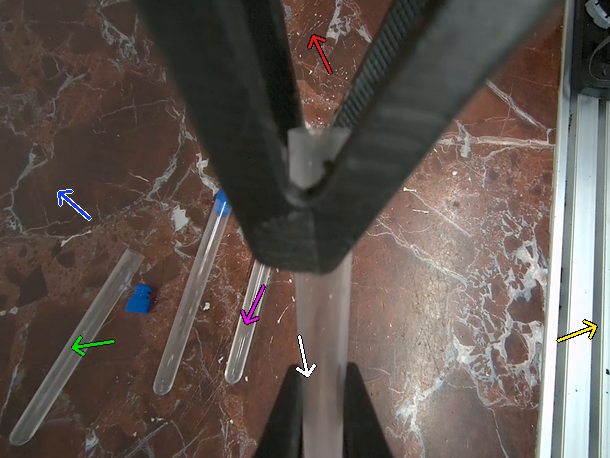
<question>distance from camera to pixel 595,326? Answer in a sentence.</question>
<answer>Seen from the camera, pixel 595,326 lies at a depth of 0.224 m.</answer>
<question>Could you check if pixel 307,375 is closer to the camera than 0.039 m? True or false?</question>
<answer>false</answer>
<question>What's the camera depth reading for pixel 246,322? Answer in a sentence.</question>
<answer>From the viewpoint of this photo, pixel 246,322 is 0.232 m away.</answer>
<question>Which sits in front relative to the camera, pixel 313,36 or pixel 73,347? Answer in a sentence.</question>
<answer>Of pixel 313,36 and pixel 73,347, nearest the camera position is pixel 73,347.</answer>
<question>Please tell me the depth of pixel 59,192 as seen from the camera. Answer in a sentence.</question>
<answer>Judging by eye, pixel 59,192 is 0.266 m from the camera.</answer>
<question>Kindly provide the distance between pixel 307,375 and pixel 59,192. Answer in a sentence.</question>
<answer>Pixel 307,375 and pixel 59,192 are 0.298 m apart.</answer>
